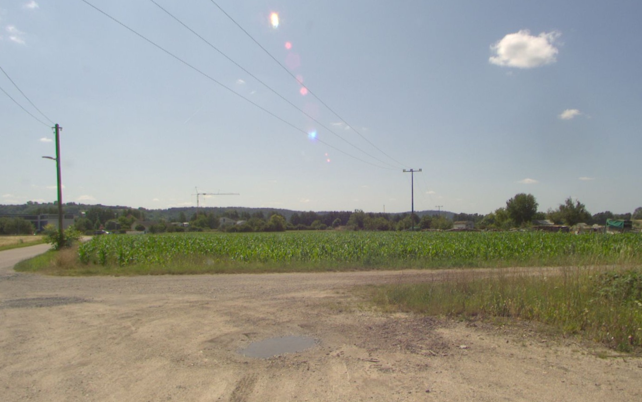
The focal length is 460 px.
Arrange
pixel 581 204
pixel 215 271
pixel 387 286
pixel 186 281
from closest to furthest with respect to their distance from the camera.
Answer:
pixel 387 286 < pixel 186 281 < pixel 215 271 < pixel 581 204

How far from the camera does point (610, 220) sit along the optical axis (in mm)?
59669

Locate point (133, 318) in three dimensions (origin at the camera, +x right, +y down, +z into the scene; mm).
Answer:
(-3170, 1929, 7907)

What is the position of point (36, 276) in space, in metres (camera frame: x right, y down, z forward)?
(-8.97, 2.33, 15.02)

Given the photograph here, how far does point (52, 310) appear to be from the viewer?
8.75 metres

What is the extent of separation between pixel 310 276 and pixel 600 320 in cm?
893

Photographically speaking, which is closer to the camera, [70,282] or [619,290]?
[619,290]

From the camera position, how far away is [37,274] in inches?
626

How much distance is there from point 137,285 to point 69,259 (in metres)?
7.18

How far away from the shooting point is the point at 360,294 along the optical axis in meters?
10.5

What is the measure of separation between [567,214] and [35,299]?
81.3m

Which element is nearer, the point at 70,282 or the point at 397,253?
the point at 70,282

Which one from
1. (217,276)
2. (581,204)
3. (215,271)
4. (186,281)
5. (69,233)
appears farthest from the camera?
(581,204)

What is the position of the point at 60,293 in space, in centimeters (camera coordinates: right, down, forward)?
(-617, 212, 1121)

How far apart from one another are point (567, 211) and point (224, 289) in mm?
78394

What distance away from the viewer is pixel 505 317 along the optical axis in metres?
7.02

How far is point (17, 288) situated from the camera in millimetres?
12192

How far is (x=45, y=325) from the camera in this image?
24.2 feet

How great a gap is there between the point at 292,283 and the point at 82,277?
682 cm

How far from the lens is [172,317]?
7.98 m

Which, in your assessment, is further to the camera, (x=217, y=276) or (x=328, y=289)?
(x=217, y=276)

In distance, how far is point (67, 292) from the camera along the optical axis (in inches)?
444

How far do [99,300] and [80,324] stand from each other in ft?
8.49
